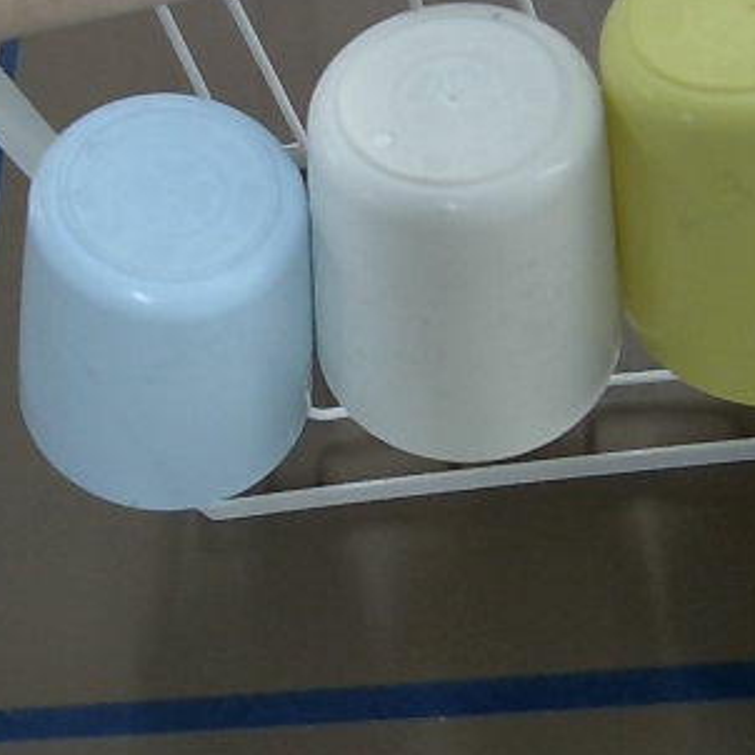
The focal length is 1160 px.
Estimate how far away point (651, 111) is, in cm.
21.0
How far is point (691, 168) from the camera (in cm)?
21.2
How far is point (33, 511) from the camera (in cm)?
39.6
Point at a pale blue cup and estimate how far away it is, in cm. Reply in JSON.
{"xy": [163, 361], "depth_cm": 23.4}
